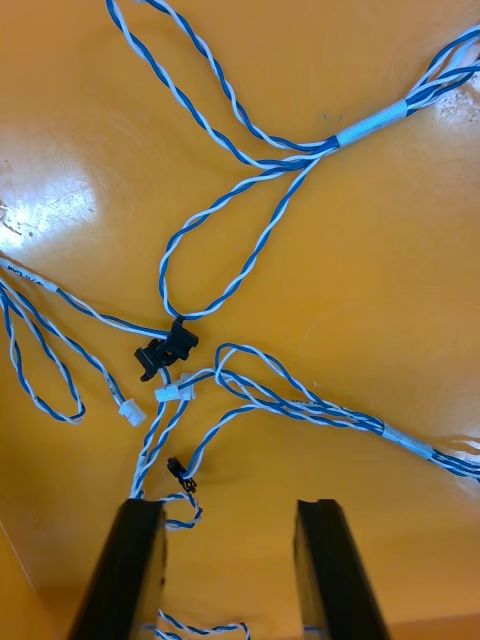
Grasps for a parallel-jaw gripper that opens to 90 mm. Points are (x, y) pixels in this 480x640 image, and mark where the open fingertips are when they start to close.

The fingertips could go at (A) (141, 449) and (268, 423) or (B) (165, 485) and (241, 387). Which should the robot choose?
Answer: A

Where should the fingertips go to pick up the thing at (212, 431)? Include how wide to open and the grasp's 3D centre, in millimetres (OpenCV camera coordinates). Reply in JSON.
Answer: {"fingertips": [[170, 422], [234, 456]], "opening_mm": 26, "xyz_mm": [-10, 43, 140]}

